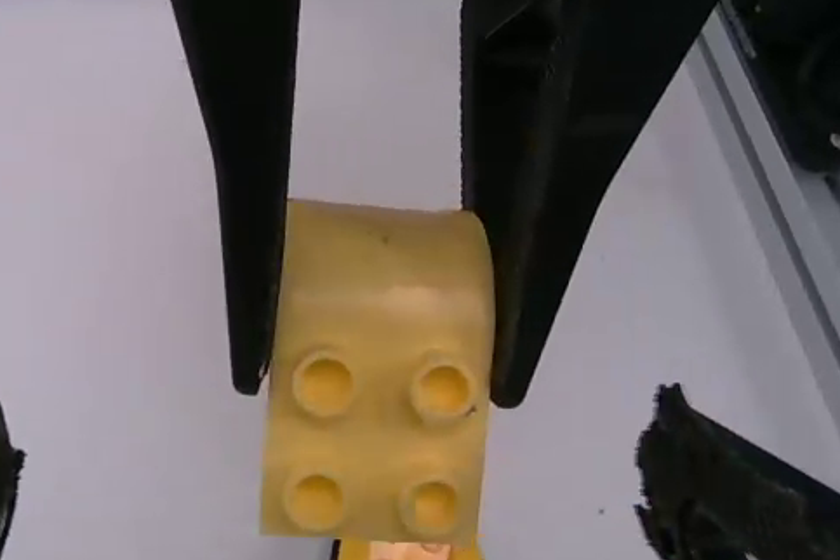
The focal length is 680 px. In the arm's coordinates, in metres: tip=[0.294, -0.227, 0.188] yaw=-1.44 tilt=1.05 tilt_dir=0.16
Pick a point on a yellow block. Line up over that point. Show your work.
Yellow block: pixel (383, 366)
Where the gripper would land: (322, 442)
Offset right in the image ~ 0.009 m
Offset up in the image ~ 0.009 m
Image right, in the arm's axes = (cos(yaw), sin(yaw)) = (cos(-1.44), sin(-1.44)) = (0.130, -0.991)
Image up, in the arm's axes = (-sin(yaw), cos(yaw)) = (0.991, 0.130)
Move = offset right * image right + offset up * image up = 0.009 * (0.130, -0.991) + 0.009 * (0.991, 0.130) = (0.010, -0.008) m
Target = tip + move = (0.294, -0.227) + (0.010, -0.008) = (0.304, -0.235) m
Length of the move = sqrt(0.010**2 + (-0.008)**2) = 0.013 m
Already lined up (within 0.02 m)? 0.013 < 0.02, so yes
